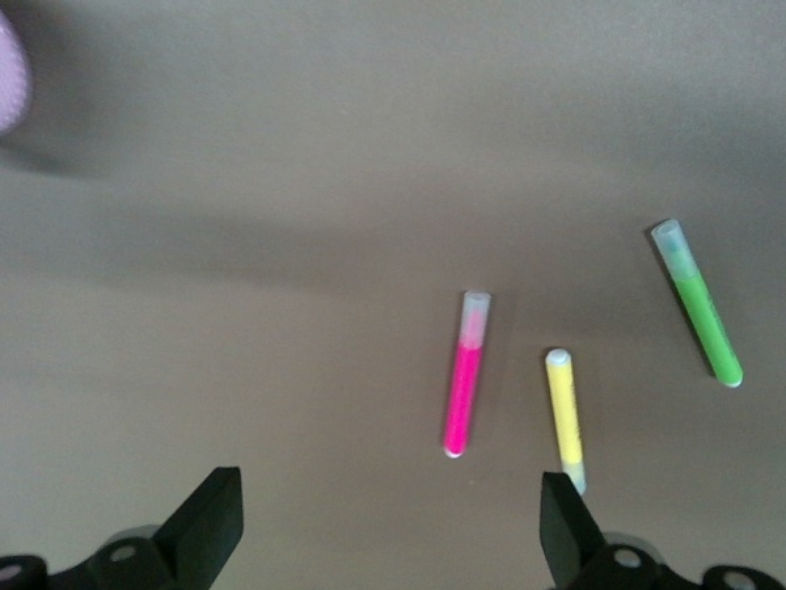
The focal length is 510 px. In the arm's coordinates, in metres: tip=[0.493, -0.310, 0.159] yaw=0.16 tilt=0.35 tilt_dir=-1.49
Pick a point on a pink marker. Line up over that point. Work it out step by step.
Pink marker: at (476, 300)
Where the gripper would land: (413, 291)
Error right in the image ≈ 0.039 m
Error up in the image ≈ -0.004 m
Image right, in the arm's axes = (cos(yaw), sin(yaw)) = (cos(0.16), sin(0.16)) = (0.987, 0.159)
Image up, in the arm's axes = (-sin(yaw), cos(yaw)) = (-0.159, 0.987)
Move = error right * image right + error up * image up = 0.039 * (0.987, 0.159) + (-0.004) * (-0.159, 0.987) = (0.039, 0.002) m
Goal = tip + move = (0.493, -0.310) + (0.039, 0.002) = (0.532, -0.308) m
Length of the move = sqrt(0.039^2 + 0.002^2) = 0.039 m
Lined up already (within 0.02 m)? 0.039 >= 0.02, so no
